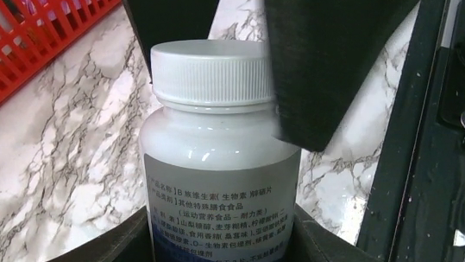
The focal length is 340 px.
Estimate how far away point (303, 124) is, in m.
0.069
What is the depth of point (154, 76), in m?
0.091
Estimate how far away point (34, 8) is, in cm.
33.2
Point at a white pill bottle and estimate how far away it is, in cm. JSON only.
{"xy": [214, 188], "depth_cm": 8.7}
